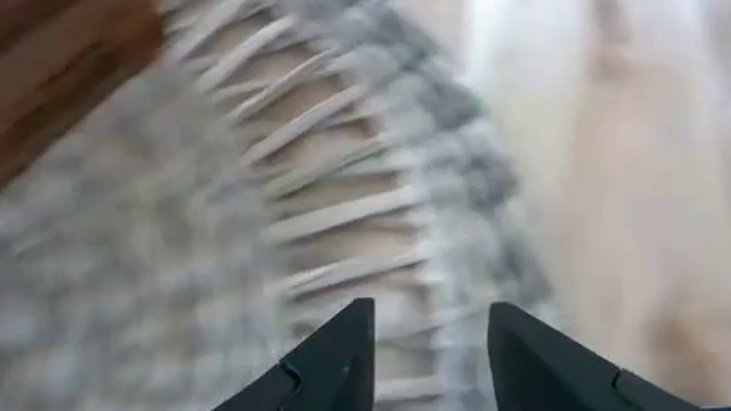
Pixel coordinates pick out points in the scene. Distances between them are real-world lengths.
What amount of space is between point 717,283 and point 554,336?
0.085 meters

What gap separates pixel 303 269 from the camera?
0.127 metres

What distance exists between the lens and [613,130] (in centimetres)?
16.0

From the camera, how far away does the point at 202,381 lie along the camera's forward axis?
0.111 meters

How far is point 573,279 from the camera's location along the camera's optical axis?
0.135 m

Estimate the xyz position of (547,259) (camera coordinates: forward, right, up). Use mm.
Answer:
(137, 49, -15)

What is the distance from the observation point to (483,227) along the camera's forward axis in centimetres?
13.6

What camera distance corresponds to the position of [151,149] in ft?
0.455

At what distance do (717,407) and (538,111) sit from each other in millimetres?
96

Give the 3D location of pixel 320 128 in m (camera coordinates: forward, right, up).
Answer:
(0.148, -0.012, 0.021)

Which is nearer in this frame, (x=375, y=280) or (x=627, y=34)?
(x=375, y=280)

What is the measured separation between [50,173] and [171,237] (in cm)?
3.6

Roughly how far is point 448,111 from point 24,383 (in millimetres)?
123

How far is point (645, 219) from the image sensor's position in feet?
0.477

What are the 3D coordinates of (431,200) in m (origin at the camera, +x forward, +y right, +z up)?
(0.139, 0.018, 0.001)

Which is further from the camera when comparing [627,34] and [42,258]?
[627,34]

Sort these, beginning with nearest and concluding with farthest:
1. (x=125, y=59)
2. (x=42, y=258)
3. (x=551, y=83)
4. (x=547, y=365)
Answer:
(x=547, y=365)
(x=42, y=258)
(x=125, y=59)
(x=551, y=83)

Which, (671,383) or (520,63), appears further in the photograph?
(520,63)

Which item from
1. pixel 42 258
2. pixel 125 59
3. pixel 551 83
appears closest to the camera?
pixel 42 258

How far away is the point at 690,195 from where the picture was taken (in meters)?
0.151

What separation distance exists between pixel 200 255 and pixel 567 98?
12.0cm

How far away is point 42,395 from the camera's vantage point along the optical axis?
0.107m

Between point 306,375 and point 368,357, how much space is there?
0.018 m
